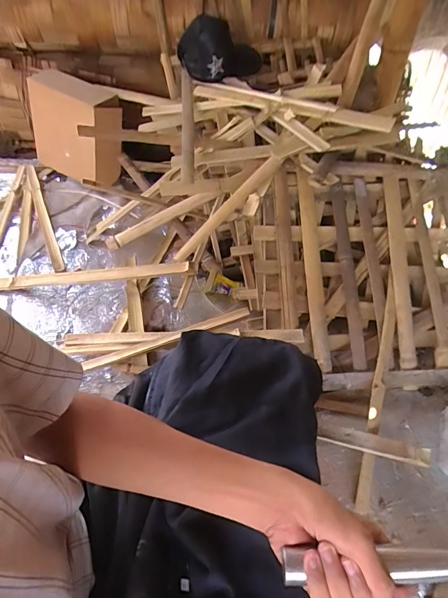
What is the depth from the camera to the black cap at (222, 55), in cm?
109.8
